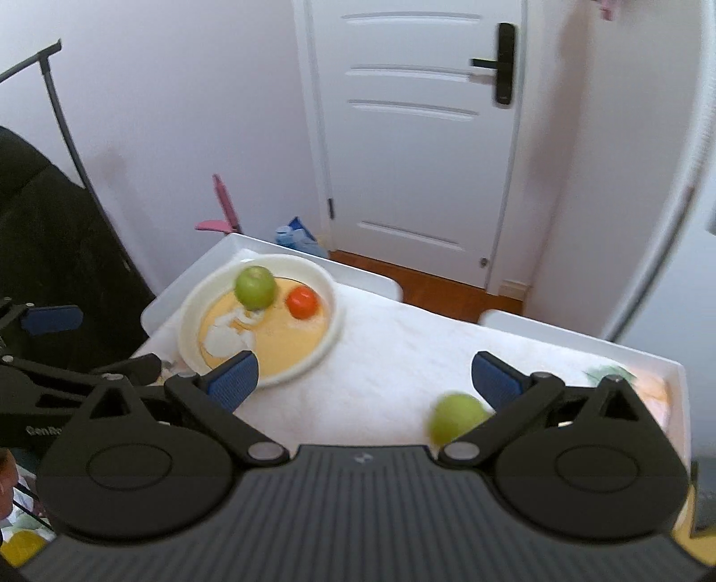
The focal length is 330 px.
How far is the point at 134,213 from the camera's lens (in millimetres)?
722

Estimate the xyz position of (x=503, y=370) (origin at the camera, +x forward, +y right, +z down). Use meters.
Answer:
(0.106, 0.049, 0.033)

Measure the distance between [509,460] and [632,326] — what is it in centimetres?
45.1

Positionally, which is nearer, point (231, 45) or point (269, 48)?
point (231, 45)

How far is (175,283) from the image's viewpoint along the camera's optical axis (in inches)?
15.89

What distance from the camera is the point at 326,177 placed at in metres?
1.444

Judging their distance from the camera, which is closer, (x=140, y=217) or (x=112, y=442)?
(x=112, y=442)

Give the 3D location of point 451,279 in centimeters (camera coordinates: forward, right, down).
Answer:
(149.7, 41.3, 1.7)

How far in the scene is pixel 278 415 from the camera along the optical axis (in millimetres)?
308

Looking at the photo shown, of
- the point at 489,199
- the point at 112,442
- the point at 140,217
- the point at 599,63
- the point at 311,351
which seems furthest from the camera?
the point at 489,199

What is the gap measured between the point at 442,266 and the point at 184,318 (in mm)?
1256

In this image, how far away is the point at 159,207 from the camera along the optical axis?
0.792 m

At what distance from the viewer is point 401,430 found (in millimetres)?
291

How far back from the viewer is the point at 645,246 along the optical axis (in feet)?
0.929

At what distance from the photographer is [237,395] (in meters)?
0.106

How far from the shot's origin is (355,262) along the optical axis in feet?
5.383

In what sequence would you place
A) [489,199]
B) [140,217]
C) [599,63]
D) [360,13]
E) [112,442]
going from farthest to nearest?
[489,199] > [360,13] > [140,217] > [599,63] > [112,442]

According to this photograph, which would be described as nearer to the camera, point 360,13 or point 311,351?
point 311,351

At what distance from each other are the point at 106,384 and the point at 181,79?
95.6 centimetres

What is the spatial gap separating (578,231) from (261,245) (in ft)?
2.239

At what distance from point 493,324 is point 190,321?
0.363 metres

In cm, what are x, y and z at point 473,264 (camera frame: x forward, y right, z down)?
(138.7, 48.2, -4.9)

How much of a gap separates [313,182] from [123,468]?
1.491m
